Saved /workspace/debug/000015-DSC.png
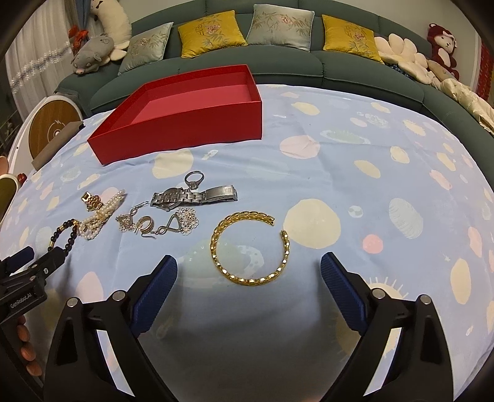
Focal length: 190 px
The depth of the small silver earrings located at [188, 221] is 6.1 inches.
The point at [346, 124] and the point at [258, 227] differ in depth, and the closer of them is the point at [258, 227].
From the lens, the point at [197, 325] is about 4.0 inches away.
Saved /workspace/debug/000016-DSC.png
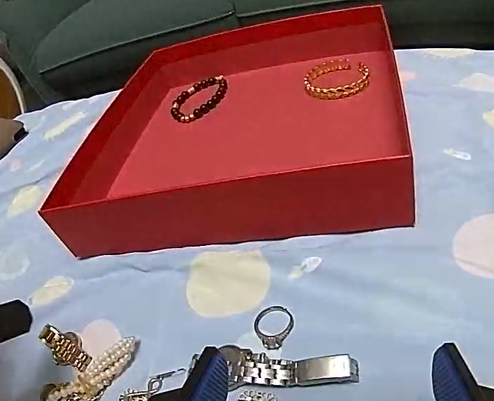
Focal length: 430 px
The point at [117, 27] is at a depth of 40.9 inches.
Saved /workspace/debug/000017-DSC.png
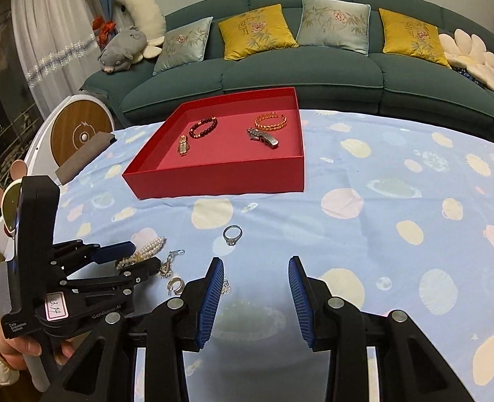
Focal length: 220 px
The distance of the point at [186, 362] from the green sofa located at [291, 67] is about 37.4 inches.
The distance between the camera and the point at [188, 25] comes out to 42.8 inches.
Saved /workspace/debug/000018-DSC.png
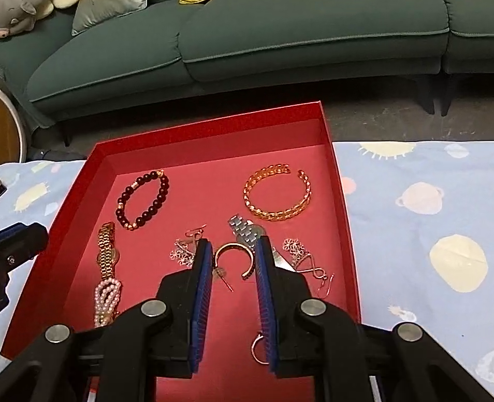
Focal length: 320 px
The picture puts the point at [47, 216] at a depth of 12.9 inches.
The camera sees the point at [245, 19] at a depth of 27.3 inches.
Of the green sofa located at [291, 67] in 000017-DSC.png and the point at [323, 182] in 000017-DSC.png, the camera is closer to the point at [323, 182] in 000017-DSC.png.
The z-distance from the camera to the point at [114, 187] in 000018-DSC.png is 13.0 inches.
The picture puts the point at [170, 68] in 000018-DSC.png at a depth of 31.2 inches.
